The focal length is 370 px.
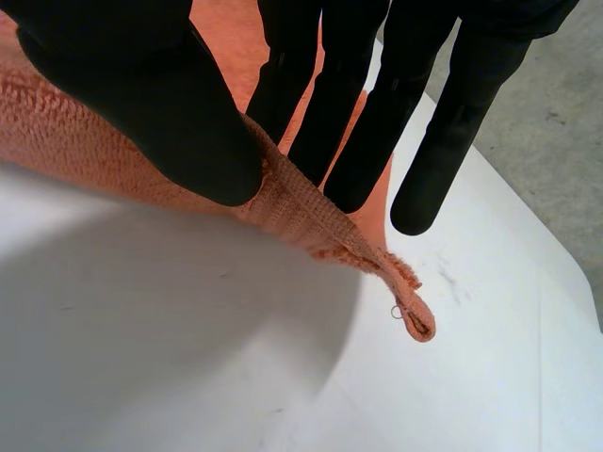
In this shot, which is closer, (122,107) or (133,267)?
(122,107)

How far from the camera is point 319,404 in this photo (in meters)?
0.167

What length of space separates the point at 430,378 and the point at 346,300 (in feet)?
0.229

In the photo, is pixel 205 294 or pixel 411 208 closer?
pixel 411 208

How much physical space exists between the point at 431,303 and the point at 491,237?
0.628 feet

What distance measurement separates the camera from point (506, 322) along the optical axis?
31.7 cm

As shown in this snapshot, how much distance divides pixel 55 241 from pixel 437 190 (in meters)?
0.142

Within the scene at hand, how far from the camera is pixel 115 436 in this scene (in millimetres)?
118

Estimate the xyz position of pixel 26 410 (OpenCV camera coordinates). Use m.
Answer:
(-0.081, 0.056, 0.110)

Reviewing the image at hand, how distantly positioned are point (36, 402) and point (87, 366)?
0.016 meters

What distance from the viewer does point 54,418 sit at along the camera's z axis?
112 millimetres

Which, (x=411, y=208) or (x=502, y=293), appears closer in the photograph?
(x=411, y=208)

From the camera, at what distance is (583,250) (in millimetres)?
588

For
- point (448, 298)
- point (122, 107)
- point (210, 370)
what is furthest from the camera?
point (448, 298)

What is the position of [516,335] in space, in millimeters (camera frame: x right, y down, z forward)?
(187, 97, 316)

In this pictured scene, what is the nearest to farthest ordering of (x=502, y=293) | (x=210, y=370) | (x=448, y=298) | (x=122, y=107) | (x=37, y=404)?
(x=122, y=107), (x=37, y=404), (x=210, y=370), (x=448, y=298), (x=502, y=293)

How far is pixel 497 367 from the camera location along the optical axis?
0.270 meters

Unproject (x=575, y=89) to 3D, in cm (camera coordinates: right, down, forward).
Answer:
(38.9, -18.7, 51.6)

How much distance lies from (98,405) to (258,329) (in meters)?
0.070

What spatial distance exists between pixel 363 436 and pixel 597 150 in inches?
22.68

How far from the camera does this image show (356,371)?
19.0 cm

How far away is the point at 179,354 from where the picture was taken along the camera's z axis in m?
0.144

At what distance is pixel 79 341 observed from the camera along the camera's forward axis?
0.127 m
